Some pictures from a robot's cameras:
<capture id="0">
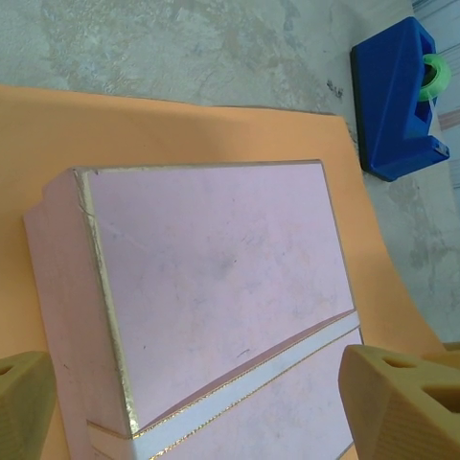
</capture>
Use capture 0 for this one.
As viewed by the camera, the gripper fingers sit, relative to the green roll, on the left.
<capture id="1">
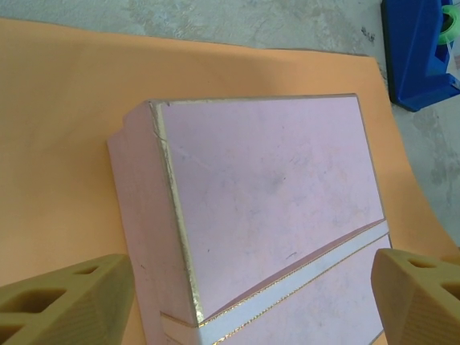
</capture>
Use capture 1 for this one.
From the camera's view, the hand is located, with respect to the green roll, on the left.
